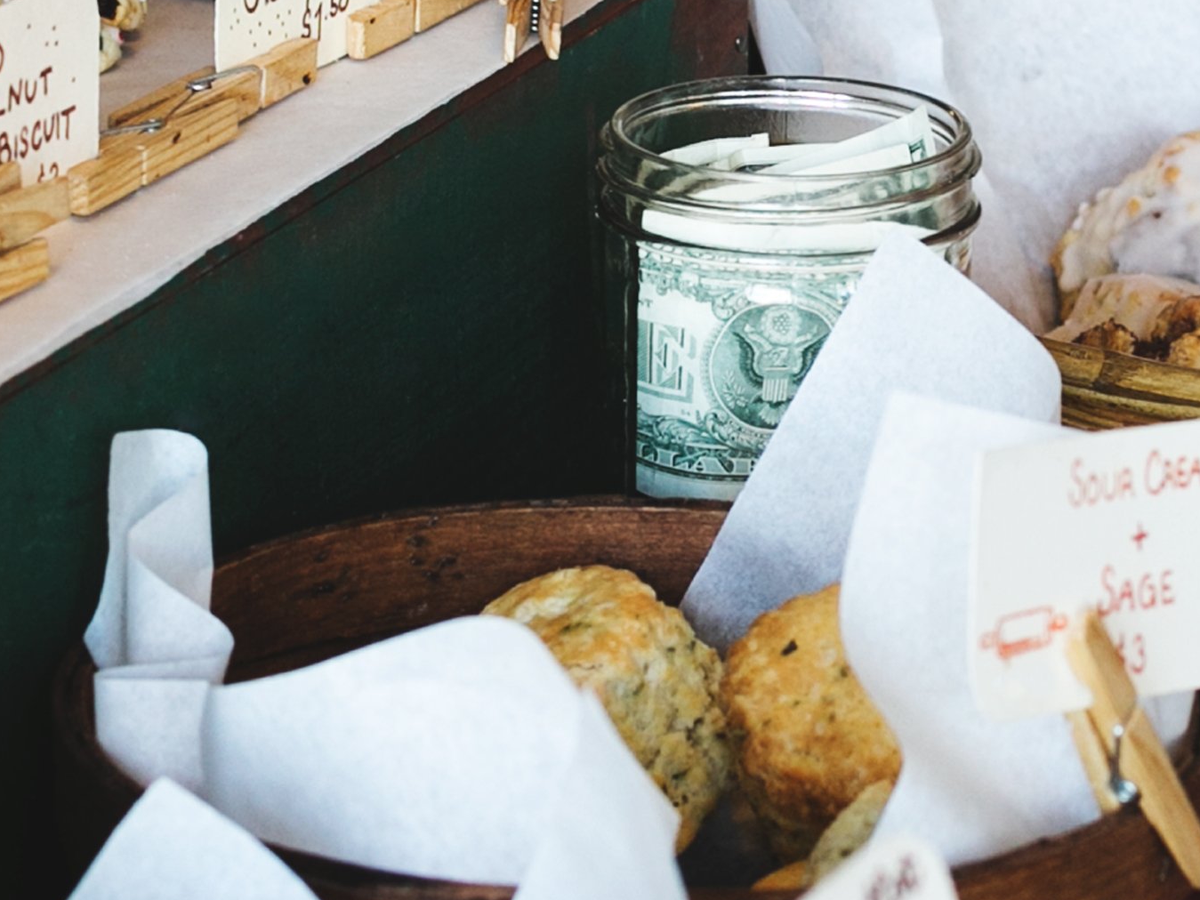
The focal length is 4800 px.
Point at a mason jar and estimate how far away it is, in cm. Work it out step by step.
Pixel: (755, 248)
Edge pixels: (636, 487), (868, 86)
Size in the image = sqrt((868 - 636)**2 + (487 - 86)**2) = 463 px
Physical size ~ 11.1 cm
Distance from the camera = focal length * physical size / size in the image = 4800 * 11.1 / 463 = 115.1 cm
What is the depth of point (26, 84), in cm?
109.3
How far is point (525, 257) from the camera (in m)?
1.232
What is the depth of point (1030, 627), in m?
0.989
